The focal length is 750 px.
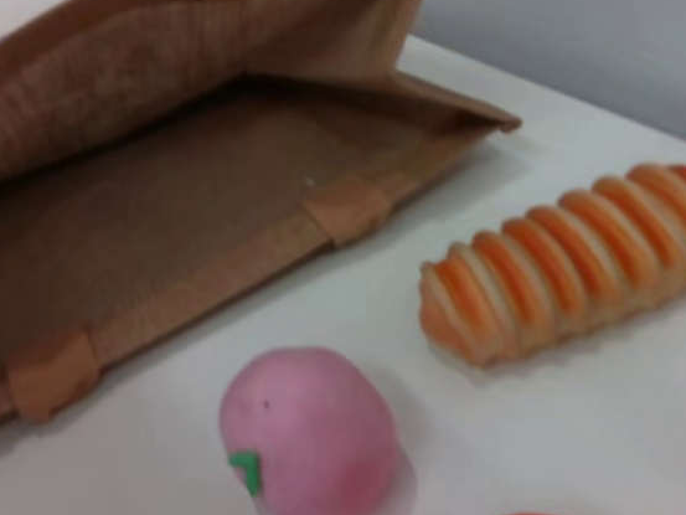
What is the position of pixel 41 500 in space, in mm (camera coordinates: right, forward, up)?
(-117, 294, -95)

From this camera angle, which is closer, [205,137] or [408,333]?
[408,333]

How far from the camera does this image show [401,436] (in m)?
0.30

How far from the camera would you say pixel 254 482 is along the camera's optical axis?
0.806 feet

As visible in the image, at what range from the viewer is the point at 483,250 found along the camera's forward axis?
311mm

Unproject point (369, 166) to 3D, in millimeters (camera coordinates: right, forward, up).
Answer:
(14, 404, 49)

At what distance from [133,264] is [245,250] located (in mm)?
56

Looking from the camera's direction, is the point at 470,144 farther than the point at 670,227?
Yes

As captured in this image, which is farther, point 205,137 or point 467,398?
point 205,137

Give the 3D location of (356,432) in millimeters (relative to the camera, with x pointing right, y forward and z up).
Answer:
(5, 249, -58)

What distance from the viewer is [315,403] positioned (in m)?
0.25

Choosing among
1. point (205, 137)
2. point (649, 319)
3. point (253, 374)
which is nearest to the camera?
point (253, 374)

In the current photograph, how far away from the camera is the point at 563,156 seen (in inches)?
16.35

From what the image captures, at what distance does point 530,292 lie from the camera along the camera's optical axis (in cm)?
29.5

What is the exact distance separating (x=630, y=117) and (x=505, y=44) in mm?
101

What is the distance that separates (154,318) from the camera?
0.34 metres

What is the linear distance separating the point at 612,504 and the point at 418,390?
84mm

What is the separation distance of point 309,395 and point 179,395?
9.8 centimetres

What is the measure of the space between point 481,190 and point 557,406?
0.14 meters

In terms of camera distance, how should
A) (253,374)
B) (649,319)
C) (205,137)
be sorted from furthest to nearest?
(205,137) → (649,319) → (253,374)

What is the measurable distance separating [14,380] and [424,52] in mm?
351

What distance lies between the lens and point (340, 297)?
1.170ft

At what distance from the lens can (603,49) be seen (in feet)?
1.51
